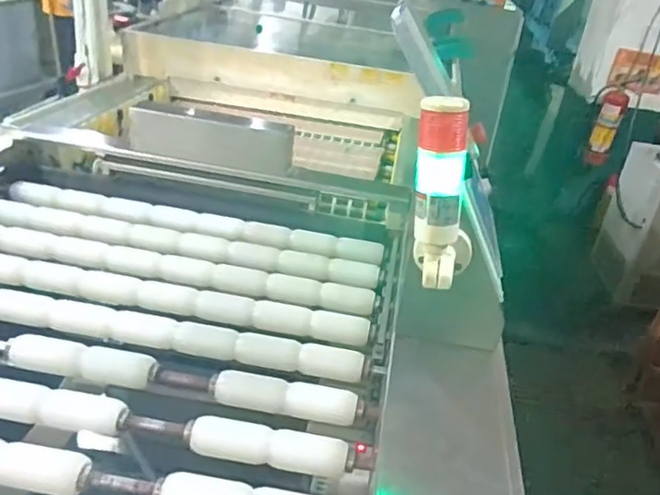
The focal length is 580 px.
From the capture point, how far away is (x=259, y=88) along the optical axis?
1653mm

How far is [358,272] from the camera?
102.4 centimetres

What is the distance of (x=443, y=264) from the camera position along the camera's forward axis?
643mm

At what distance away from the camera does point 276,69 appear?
1.605 metres

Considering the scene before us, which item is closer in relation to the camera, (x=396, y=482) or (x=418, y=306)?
(x=396, y=482)

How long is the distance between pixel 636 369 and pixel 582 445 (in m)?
0.328

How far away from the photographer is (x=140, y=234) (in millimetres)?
1055

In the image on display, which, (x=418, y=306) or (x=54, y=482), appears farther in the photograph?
(x=418, y=306)

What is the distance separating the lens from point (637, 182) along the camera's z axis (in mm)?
2463

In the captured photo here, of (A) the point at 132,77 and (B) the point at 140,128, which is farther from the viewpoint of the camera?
(A) the point at 132,77

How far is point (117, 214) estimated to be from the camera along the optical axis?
3.672ft

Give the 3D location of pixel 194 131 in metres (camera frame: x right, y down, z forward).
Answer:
(-0.249, -0.215, 1.096)

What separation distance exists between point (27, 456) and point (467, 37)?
2419 millimetres

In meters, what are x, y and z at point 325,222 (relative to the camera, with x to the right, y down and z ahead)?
(-0.008, -0.047, 1.117)

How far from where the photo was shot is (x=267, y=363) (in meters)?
0.821

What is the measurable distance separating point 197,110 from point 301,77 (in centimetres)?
34.2

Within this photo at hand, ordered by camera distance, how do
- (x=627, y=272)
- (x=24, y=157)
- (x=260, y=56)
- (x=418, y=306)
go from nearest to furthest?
(x=418, y=306), (x=24, y=157), (x=260, y=56), (x=627, y=272)

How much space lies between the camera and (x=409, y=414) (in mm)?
669

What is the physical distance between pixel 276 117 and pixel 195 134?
664 millimetres

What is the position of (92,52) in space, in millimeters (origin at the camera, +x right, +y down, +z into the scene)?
(-612, -505, 1551)

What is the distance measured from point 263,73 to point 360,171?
447mm

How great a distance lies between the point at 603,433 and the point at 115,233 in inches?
66.75

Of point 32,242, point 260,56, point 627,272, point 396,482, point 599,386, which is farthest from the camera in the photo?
point 627,272
